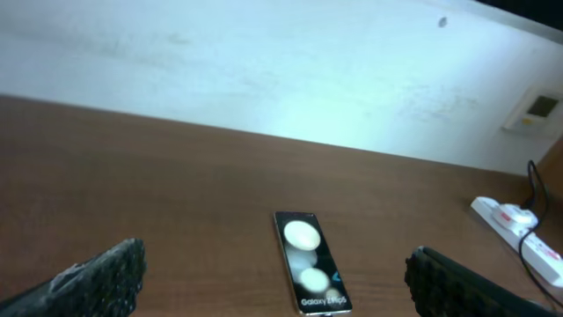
* **the phone at x=319, y=290 side relative to gripper (left/right):** right
* **axial distance tip to the phone at x=319, y=290:** 17.9 centimeters
